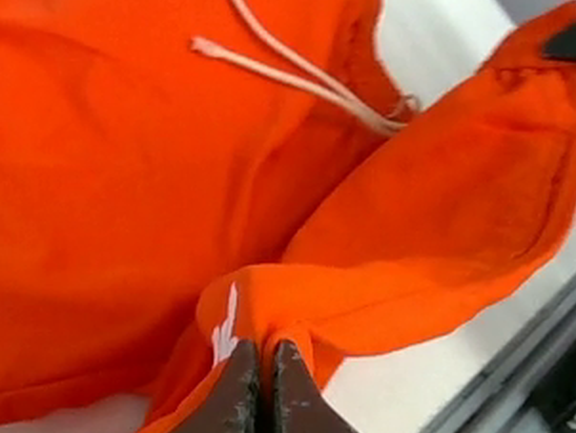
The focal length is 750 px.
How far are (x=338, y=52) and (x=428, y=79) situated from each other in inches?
4.87

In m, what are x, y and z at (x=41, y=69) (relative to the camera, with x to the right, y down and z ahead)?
(-0.153, -0.091, 0.464)

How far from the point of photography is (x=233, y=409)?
0.104 m

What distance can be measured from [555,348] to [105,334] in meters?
0.384

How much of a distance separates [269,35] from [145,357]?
275mm

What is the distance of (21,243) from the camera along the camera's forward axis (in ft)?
1.329

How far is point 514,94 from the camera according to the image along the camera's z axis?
1.433 ft

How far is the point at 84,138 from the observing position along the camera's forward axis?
17.97 inches

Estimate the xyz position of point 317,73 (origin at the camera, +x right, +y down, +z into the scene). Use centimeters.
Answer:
(2.3, -11.0, 58.3)

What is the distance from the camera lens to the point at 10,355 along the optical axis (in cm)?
37.7

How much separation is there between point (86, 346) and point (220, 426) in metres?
0.322

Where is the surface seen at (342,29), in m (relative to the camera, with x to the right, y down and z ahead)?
(0.044, -0.151, 0.615)

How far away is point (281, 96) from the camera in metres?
0.561

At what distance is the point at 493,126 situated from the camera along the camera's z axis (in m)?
0.424

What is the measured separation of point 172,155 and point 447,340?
0.803 feet

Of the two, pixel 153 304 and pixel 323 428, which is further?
pixel 153 304

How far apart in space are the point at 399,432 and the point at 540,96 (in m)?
0.231

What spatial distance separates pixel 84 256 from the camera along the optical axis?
422 millimetres

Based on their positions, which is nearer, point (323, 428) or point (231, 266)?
point (323, 428)

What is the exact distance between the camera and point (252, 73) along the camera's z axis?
0.557m
